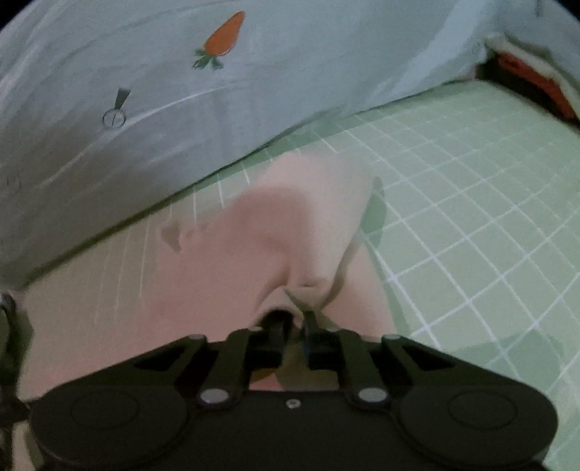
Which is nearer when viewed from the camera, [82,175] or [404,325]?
[404,325]

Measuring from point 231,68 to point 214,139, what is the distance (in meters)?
0.088

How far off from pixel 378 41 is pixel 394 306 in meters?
0.325

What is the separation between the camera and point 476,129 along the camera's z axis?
28.6 centimetres

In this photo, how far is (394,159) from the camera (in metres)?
0.274

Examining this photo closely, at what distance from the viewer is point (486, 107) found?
1.061ft

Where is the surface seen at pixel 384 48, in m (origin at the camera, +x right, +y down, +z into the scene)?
(0.116, -0.274, 0.270)

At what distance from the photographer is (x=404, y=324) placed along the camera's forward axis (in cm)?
16.2

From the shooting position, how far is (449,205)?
21.6 centimetres

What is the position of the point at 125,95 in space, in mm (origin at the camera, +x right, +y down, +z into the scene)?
(-173, -157, 195)

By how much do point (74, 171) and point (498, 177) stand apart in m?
0.478

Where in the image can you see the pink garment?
[283, 246]

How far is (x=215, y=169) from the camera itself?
316 mm

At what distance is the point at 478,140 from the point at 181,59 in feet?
1.171

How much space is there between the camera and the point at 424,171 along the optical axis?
252mm

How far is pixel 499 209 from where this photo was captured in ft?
0.655

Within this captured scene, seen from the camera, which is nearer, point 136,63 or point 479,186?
point 136,63

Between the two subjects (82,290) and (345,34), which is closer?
(345,34)
